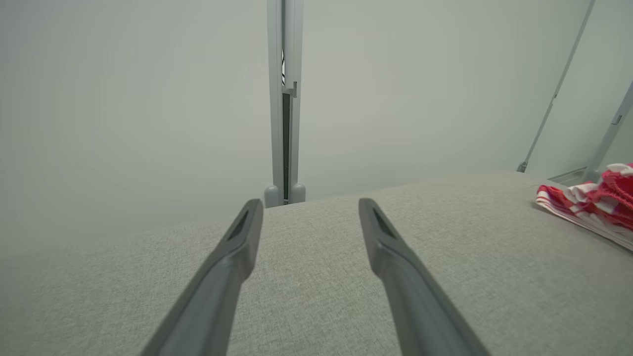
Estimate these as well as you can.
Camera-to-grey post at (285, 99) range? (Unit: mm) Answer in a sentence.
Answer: The grey post at (285, 99) is at a depth of 593 mm.
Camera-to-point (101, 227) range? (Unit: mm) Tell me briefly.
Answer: Point (101, 227) is at a depth of 551 mm.
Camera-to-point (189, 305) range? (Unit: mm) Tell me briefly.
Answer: Point (189, 305) is at a depth of 58 mm.
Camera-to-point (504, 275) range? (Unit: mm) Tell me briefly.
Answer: Point (504, 275) is at a depth of 229 mm.
